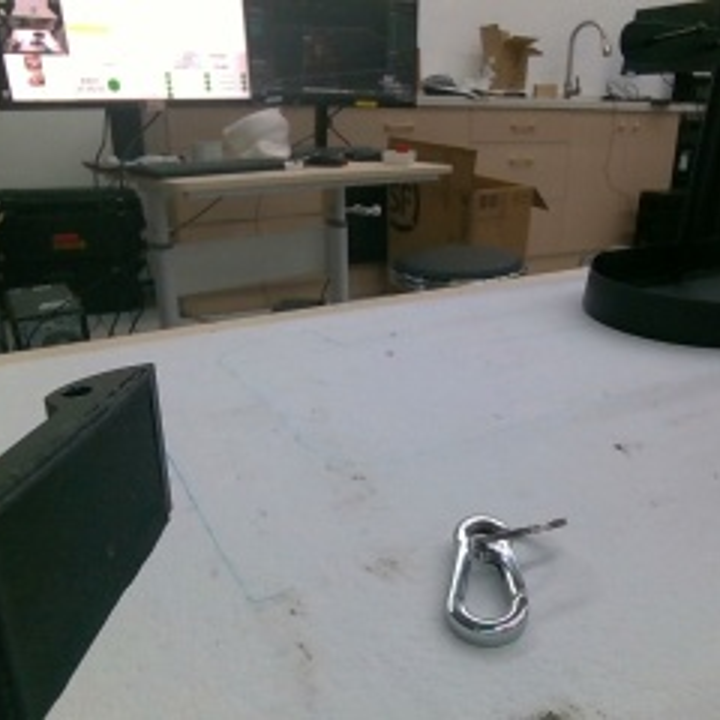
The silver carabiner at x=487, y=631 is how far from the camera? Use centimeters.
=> 18.1
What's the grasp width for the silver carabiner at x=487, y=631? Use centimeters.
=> 2.2
